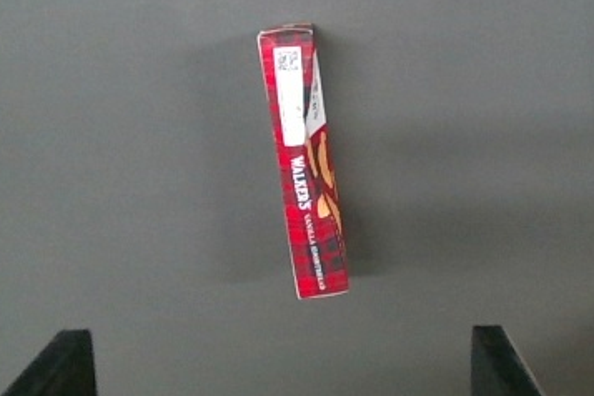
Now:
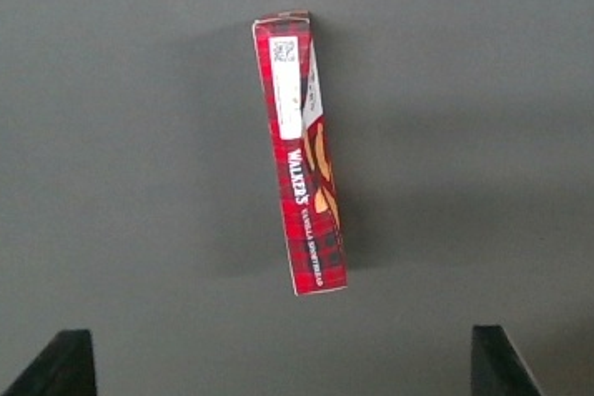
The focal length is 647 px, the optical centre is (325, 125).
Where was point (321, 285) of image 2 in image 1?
[324, 289]
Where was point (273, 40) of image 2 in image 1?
[277, 50]
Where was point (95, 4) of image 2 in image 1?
[106, 16]
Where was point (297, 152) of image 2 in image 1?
[300, 158]
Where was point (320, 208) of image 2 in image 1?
[322, 214]
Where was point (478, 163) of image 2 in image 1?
[478, 172]
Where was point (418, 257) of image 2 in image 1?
[419, 264]
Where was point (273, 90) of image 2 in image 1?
[277, 98]
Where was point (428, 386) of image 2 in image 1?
[429, 393]
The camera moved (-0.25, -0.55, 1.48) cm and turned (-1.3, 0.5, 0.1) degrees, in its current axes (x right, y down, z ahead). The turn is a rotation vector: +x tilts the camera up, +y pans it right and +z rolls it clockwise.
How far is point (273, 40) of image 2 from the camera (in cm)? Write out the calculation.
Match in image 1: (277, 50)
Lens distortion: small
Without the rotation = (277, 50) rotated by (1.3, -0.5, -0.1) degrees = (271, 35)
Parallax in y = 35 - 40 = -5 px, too small to triangulate
Depth by eye: about 45.2 cm
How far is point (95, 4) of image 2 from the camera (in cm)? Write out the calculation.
Match in image 1: (106, 16)
Lens distortion: small
Without the rotation = (106, 16) rotated by (1.3, -0.5, -0.1) degrees = (99, 1)
Parallax in x = 99 - 95 = 4 px, too small to triangulate
Depth by eye: about 55.0 cm
